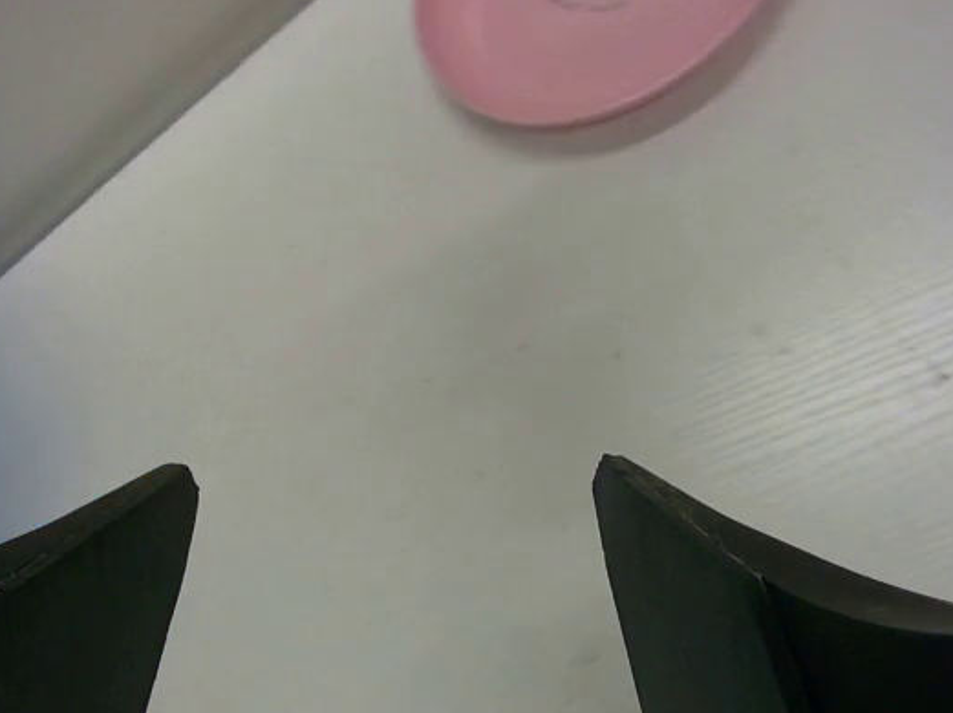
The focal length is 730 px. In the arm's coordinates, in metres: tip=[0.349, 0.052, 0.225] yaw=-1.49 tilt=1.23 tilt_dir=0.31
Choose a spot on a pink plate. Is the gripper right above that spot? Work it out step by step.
Pink plate: at (544, 30)
Going straight down, the gripper lands at: (659, 535)
Gap right in the image ≈ -0.028 m
Gap up in the image ≈ 0.261 m
Image right, in the arm's axes = (cos(yaw), sin(yaw)) = (cos(-1.49), sin(-1.49)) = (0.081, -0.997)
Image up, in the arm's axes = (-sin(yaw), cos(yaw)) = (0.997, 0.081)
Move = gap right * image right + gap up * image up = -0.028 * (0.081, -0.997) + 0.261 * (0.997, 0.081) = (0.258, 0.049) m
New position = tip + move = (0.349, 0.052) + (0.258, 0.049) = (0.607, 0.101) m
Distance to move = sqrt(0.258^2 + 0.049^2) = 0.263 m
Lined up (within 0.02 m)? 0.263 >= 0.02, so no
